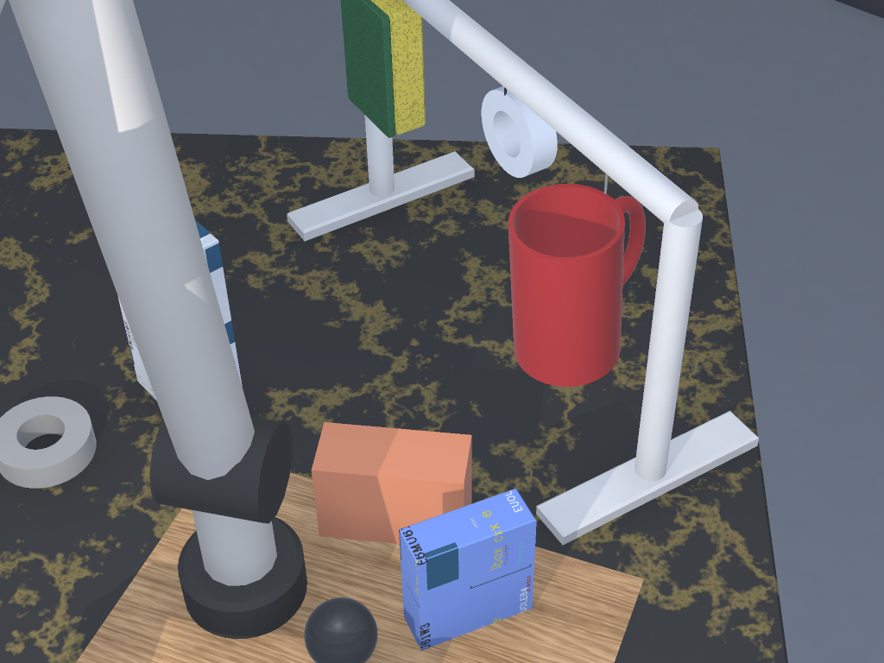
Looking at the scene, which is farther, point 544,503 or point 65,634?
point 544,503

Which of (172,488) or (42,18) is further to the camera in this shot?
(172,488)

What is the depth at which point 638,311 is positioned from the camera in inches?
40.82

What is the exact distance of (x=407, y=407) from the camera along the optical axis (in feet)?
3.17

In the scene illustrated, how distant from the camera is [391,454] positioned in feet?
2.78

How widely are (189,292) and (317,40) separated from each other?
243.5 cm

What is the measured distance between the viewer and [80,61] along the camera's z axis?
0.52 m

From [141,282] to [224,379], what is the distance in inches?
3.63

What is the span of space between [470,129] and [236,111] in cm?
47.9

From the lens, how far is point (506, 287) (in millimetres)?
1059

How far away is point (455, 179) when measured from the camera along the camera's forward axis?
1150 mm

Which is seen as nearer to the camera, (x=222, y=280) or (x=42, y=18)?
(x=42, y=18)

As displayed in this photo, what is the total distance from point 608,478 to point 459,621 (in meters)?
0.15

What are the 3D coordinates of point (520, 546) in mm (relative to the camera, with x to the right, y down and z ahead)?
(45, 123, 792)

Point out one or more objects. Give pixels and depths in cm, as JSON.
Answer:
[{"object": "sponge", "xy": [385, 63], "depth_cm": 96.2}]

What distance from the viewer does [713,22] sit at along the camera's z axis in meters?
3.01

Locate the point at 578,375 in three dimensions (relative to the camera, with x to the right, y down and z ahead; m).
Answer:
(0.085, 0.027, 0.857)

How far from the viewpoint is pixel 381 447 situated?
0.85 metres
